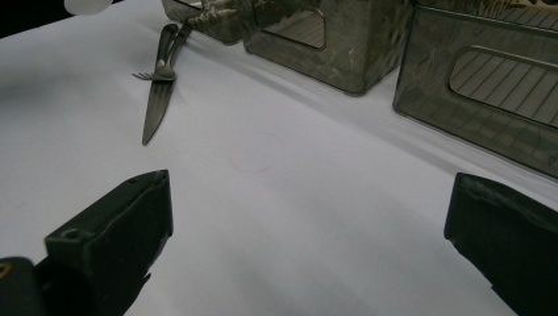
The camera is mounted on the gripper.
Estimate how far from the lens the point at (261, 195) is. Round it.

It's about 18 centimeters away.

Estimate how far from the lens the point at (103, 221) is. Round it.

It's about 6 centimeters away.

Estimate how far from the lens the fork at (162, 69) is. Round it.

It's about 29 centimeters away.

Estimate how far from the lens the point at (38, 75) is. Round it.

It's about 33 centimeters away.

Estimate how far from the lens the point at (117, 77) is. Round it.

It's about 30 centimeters away.

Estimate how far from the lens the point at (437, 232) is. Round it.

It's about 15 centimeters away.

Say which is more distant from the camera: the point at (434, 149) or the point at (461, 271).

The point at (434, 149) is further.

